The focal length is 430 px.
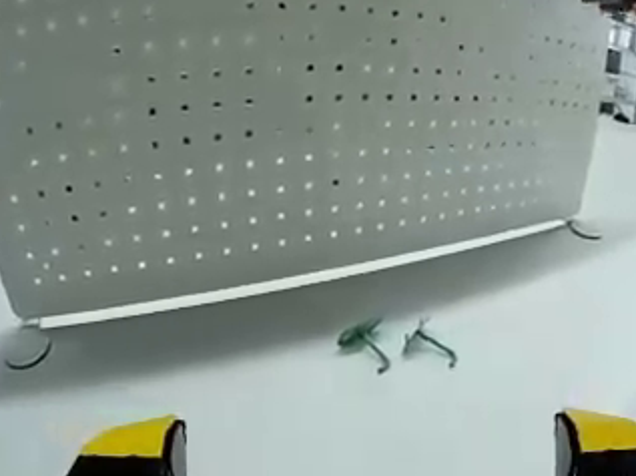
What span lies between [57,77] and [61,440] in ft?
0.86

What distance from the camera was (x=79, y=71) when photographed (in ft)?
0.88

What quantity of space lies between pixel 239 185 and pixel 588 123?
1.528 feet

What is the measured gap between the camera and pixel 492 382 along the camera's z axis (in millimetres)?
294

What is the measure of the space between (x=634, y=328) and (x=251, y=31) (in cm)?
44.5

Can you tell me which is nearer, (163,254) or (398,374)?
(398,374)

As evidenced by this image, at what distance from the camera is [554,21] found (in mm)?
390

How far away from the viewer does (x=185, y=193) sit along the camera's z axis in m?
0.34

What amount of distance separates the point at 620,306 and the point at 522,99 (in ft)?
0.84

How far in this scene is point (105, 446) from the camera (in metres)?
0.09

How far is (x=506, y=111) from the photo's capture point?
42.0cm

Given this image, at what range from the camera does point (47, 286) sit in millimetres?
326

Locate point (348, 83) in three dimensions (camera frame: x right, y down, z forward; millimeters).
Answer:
(24, -132, 348)

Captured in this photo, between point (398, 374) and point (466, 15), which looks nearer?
point (398, 374)

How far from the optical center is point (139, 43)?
0.902ft

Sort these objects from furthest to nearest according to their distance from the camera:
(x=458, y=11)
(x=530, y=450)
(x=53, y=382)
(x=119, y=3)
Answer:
1. (x=458, y=11)
2. (x=53, y=382)
3. (x=119, y=3)
4. (x=530, y=450)

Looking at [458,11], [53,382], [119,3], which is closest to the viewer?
[119,3]

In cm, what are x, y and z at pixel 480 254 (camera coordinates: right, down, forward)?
(19.0, 2.0, 47.3)

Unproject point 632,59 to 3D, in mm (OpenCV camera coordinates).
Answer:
(3160, -1817, 3159)

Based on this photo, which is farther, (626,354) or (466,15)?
(466,15)

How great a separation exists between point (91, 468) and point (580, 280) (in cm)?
48.4

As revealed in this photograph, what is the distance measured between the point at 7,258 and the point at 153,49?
21.8 cm

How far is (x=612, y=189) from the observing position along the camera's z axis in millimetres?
692
